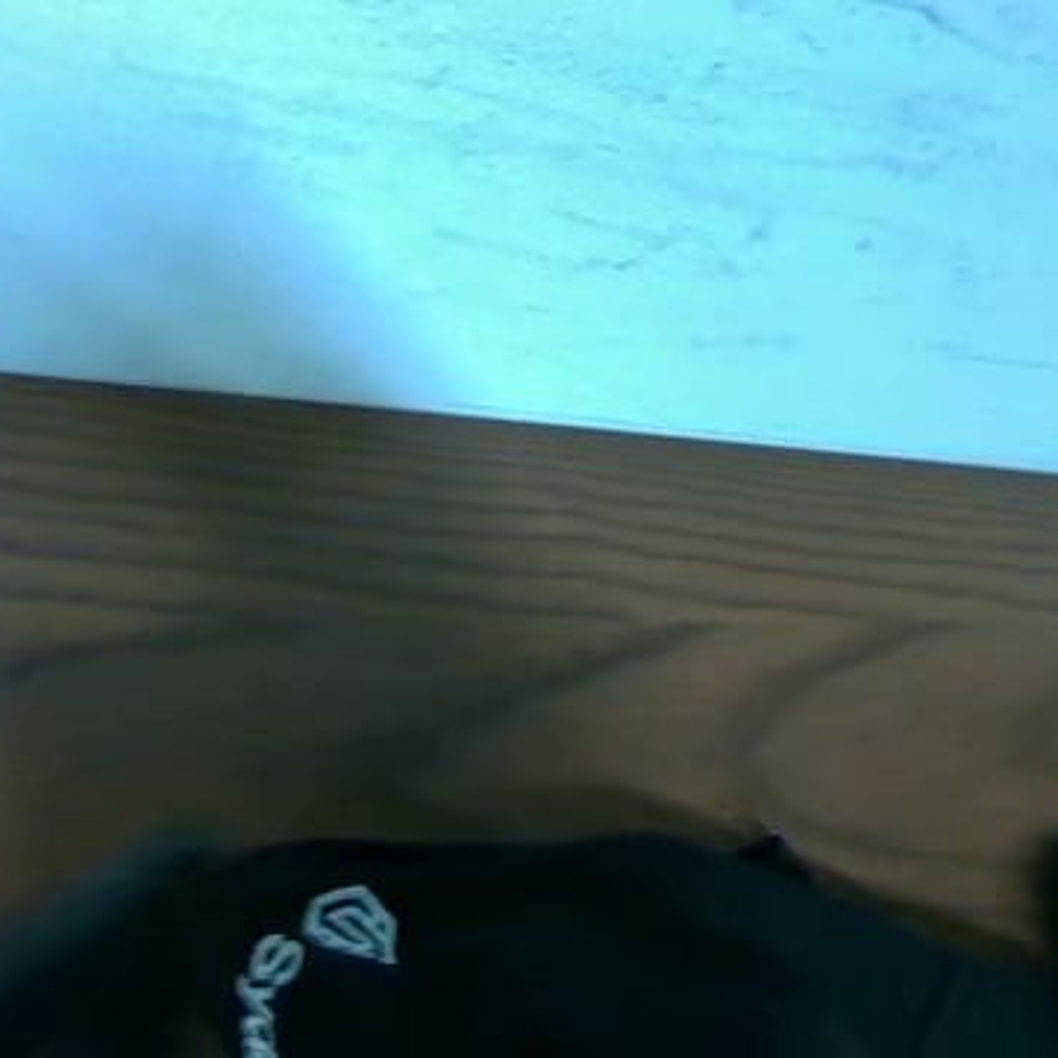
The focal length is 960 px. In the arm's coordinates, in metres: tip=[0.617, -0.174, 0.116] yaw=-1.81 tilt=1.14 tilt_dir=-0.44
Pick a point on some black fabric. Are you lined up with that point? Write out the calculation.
Black fabric: at (615, 944)
Where the gripper would land if it went straight down: (377, 1037)
Gap right in the picture ≈ 0.046 m
Gap up in the picture ≈ 0.021 m
Picture right, in the arm's axes = (cos(yaw), sin(yaw)) = (cos(-1.81), sin(-1.81)) = (-0.237, -0.972)
Picture up, in the arm's axes = (-sin(yaw), cos(yaw)) = (0.972, -0.237)
Move = gap right × picture right + gap up × picture up = 0.046 × (-0.237, -0.972) + 0.021 × (0.972, -0.237) = (0.010, -0.050) m
New position = tip + move = (0.617, -0.174) + (0.010, -0.050) = (0.627, -0.224) m
Distance to move = √(0.010² + (-0.050)²) = 0.051 m
Lined up (within 0.02 m)? 0.051 ≥ 0.02, so no
